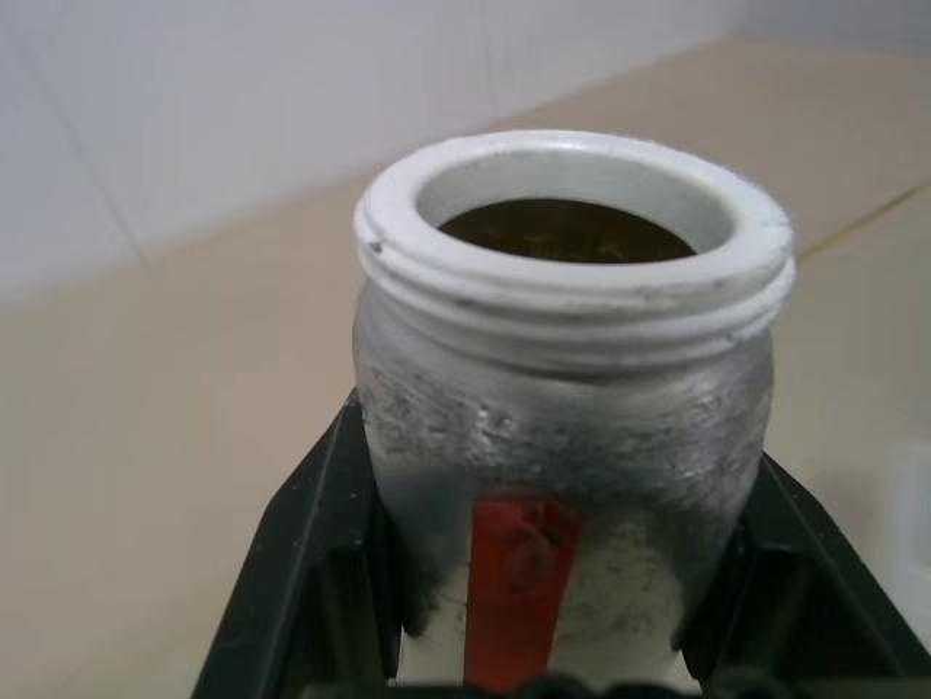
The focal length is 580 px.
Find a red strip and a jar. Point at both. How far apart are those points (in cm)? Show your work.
Red strip: at (505, 656), depth ~ 6.4 cm
Jar: at (586, 401), depth ~ 5.2 cm
Gap in the image plane ~ 3.1 cm
Depth gap = 6.4 - 5.2 = 1.2 cm
Distance = sqrt(gap in the image plane**2 + depth gap**2) = sqrt(3.1**2 + 1.2**2) = 3.3 cm
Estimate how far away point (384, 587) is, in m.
0.064
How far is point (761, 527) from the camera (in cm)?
6.3
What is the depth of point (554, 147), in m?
0.066
